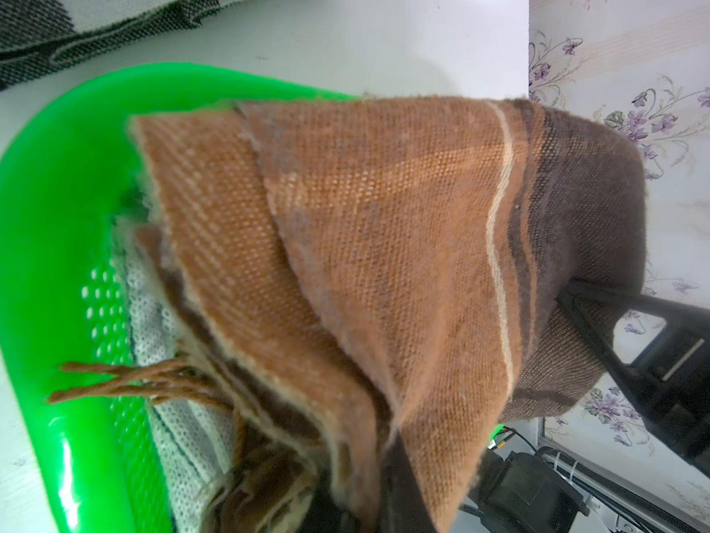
point <597, 498> ↔ the fabric located at <545, 244> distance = 27 inches
point <472, 27> camera distance = 13 inches
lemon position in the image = no lemon visible
